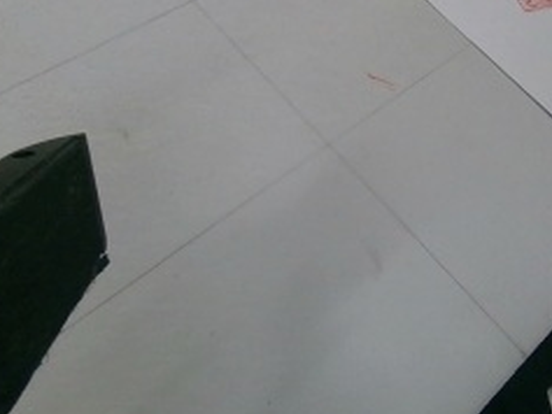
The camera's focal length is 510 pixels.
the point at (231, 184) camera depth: 19.2 centimetres
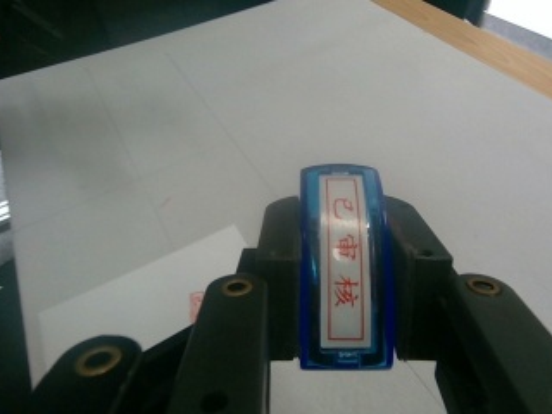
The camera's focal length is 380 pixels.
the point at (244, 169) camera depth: 34.0 centimetres
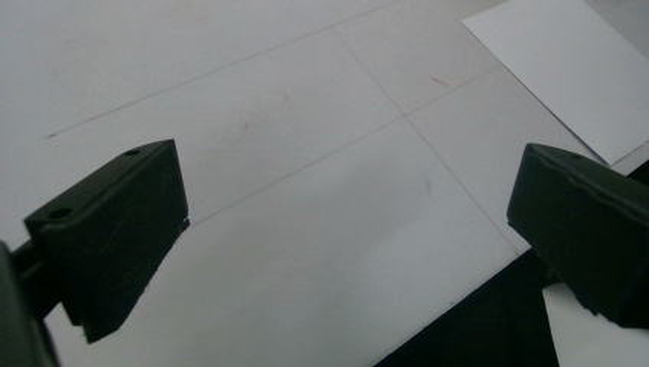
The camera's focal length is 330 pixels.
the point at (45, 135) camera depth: 19.3 centimetres
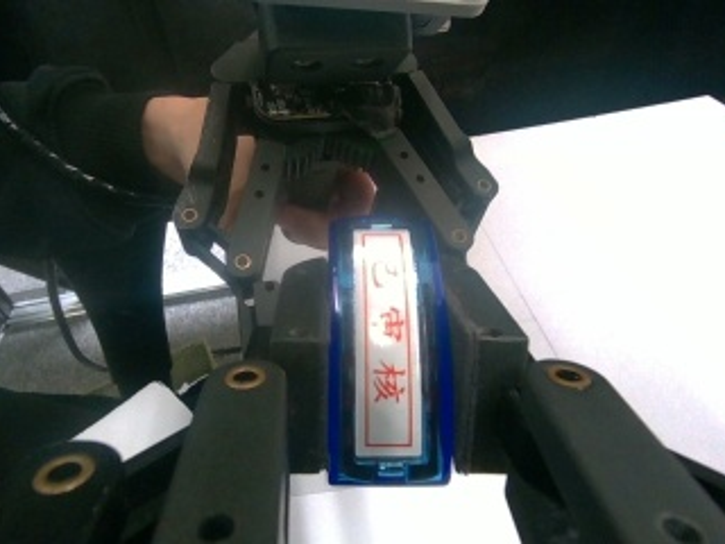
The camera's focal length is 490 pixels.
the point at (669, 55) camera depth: 109.3 centimetres
